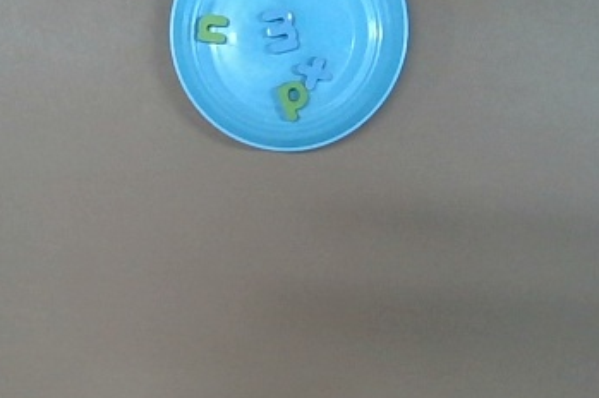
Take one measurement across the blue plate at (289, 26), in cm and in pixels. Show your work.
Actual size ≈ 19.8 cm
Edge pixels: (170, 30), (407, 30)
Size in pixels = 407 - 170 = 237 px
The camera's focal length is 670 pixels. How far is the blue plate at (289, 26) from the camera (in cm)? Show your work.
Depth = focal length * actual size / size in pixels = 670 * 19.8 / 237 = 56.0 cm
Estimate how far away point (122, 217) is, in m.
0.611
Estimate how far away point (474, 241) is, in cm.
60.5
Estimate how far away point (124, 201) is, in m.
0.609
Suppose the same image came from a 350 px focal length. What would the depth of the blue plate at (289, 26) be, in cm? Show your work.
Depth = focal length * actual size / size in pixels = 350 * 19.8 / 237 = 29.2 cm
